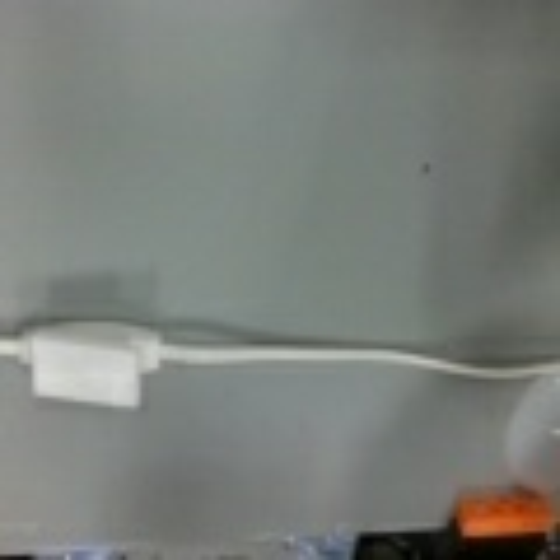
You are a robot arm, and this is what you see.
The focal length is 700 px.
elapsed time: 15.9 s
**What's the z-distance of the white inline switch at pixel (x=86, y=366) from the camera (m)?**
0.300 m

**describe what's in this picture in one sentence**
a white cable with a boxy white piece on it runs across a plain grey surface, with something orange and black near the bottom right corner.

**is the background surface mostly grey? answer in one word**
yes

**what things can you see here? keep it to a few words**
white cable, white inline piece, orange object, grey surface

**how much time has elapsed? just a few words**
15.9 seconds

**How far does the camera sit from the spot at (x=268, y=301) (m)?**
0.329 m

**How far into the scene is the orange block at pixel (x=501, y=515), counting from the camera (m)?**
0.425 m

